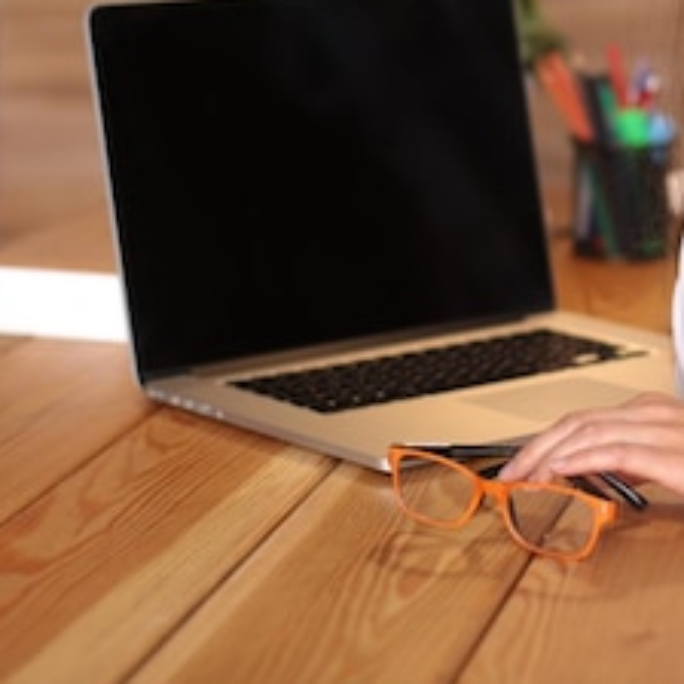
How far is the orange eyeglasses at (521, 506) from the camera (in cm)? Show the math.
Edge pixels: (393, 446), (642, 511)
Actual size ≈ 14.4 cm
Size in pixels = √((642 - 393)² + (511 - 446)²) = 257 px
Focal length ≈ 2140 px
Depth = focal length × actual size / size in pixels = 2140 × 14.4 / 257 = 119.9 cm
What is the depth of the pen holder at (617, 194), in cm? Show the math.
Edge pixels: (623, 147), (623, 260)
Actual size ≈ 10.3 cm
Size in pixels = 260 - 147 = 113 px
Depth = focal length × actual size / size in pixels = 2140 × 10.3 / 113 = 195.1 cm
